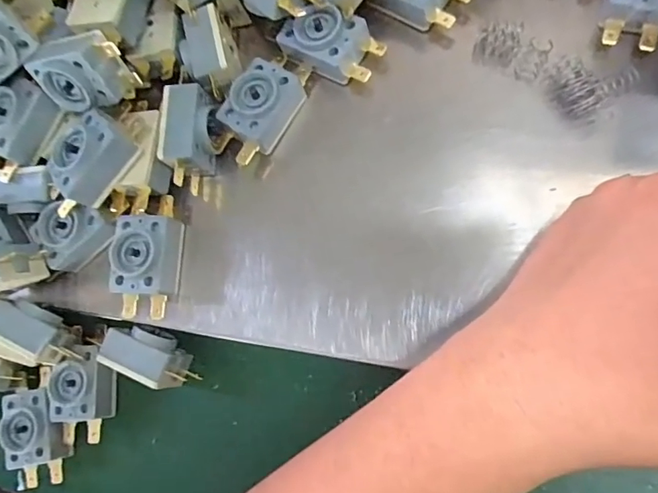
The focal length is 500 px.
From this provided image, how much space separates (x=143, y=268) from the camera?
0.22m

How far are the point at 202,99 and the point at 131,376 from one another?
5.30 inches

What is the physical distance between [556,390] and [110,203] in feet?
0.67

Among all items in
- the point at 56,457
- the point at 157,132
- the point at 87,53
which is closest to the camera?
the point at 87,53

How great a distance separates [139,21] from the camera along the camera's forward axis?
9.47 inches

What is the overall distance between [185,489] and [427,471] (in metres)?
0.15

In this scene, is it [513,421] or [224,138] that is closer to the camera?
[513,421]

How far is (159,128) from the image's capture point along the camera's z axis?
0.755 ft

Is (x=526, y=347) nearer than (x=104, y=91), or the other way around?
(x=526, y=347)

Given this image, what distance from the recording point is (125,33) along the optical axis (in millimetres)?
231

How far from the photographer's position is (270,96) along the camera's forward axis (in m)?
0.23

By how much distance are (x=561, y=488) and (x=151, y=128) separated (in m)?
0.24

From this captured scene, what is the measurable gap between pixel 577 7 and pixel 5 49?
0.26m

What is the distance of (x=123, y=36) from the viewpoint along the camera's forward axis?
9.07 inches

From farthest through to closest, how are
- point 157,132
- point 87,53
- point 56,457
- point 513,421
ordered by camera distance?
point 56,457, point 157,132, point 87,53, point 513,421

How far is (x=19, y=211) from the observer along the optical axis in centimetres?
24.4

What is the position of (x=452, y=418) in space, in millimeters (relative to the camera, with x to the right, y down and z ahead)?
(39, 55, 157)

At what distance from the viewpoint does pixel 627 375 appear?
136 mm

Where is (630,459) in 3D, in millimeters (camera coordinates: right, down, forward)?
(86, 61, 142)

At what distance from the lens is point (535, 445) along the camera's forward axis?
0.15m

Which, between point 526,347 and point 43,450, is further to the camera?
point 43,450

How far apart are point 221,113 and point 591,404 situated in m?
0.19

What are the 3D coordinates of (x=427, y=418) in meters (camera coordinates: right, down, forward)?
(0.032, 0.056, 0.163)
